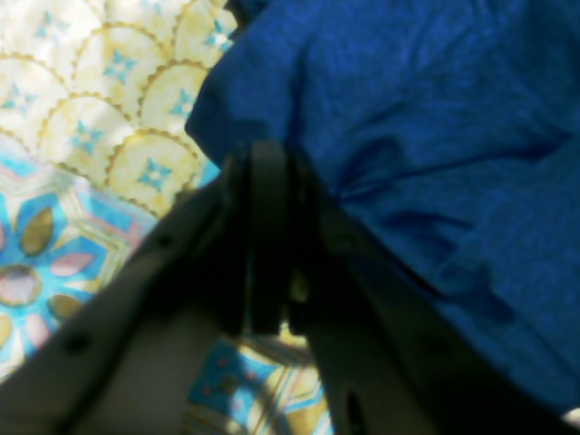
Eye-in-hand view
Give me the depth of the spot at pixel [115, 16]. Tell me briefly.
Around 15.7cm.
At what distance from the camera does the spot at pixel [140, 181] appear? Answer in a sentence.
The camera is 16.6cm from the spot at pixel [140, 181].
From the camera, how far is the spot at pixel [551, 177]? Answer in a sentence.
That's 17.1cm.
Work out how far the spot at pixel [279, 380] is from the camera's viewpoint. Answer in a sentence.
The spot at pixel [279, 380] sits about 18.4cm away.
